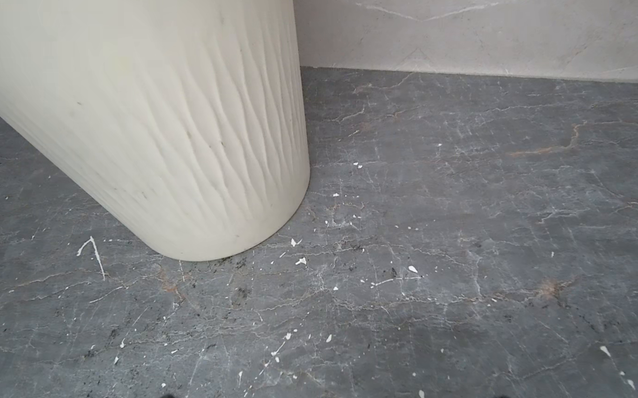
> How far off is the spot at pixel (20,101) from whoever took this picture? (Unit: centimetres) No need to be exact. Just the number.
19
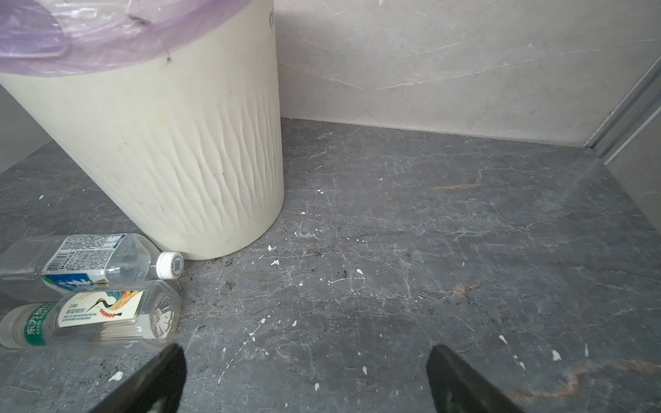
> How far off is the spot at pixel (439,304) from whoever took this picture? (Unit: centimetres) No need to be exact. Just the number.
30
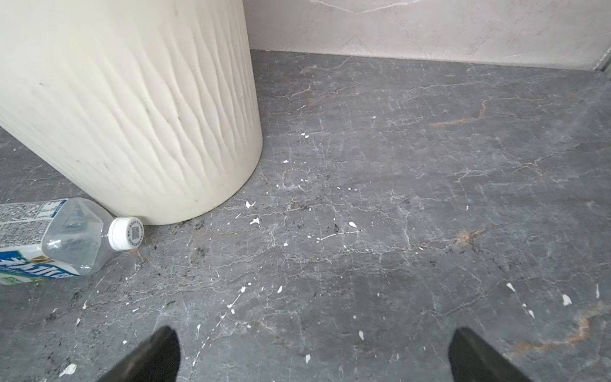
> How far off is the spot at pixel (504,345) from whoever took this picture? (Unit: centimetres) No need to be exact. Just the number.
24
